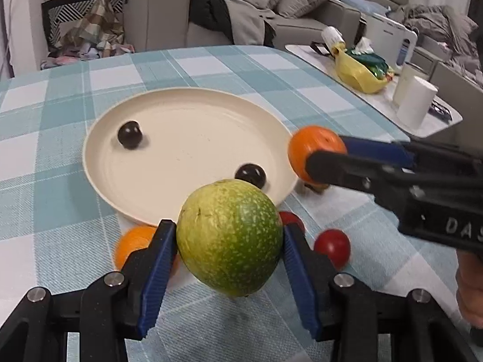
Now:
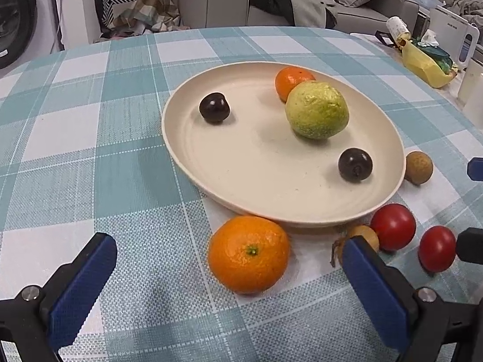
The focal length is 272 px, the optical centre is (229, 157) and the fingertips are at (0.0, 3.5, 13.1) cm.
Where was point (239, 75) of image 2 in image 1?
[157, 101]
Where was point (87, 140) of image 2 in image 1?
[27, 167]
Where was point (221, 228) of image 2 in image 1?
[124, 237]
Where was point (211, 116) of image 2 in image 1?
[127, 141]
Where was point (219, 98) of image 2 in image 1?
[133, 125]
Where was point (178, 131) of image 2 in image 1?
[99, 156]
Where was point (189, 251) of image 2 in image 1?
[105, 256]
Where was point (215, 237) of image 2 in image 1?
[119, 244]
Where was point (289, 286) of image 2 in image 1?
[184, 283]
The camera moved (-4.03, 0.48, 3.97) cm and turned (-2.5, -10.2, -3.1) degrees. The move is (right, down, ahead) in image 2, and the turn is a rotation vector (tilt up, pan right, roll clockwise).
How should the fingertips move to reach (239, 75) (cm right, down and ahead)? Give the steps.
Match in image 1: (157, 101)
Lens distortion: too large to triangulate
Depth ≈ 30.2 cm
Right of the camera ≈ 1.2 cm
Down from the camera ≈ -9.5 cm
Offset = (right, down, depth) - fingertips = (1.2, -9.5, 30.2) - (0.0, 3.5, 13.1) = (1.2, -13.0, 17.1) cm
Between the fingers? no
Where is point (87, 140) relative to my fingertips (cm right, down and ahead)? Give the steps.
Match in image 1: (27, 167)
Lens distortion: too large to triangulate
Depth ≈ 23.5 cm
Right of the camera ≈ -13.5 cm
Down from the camera ≈ -1.6 cm
Offset = (right, down, depth) - fingertips = (-13.5, -1.6, 23.5) - (0.0, 3.5, 13.1) = (-13.5, -5.1, 10.4) cm
Between the fingers? no
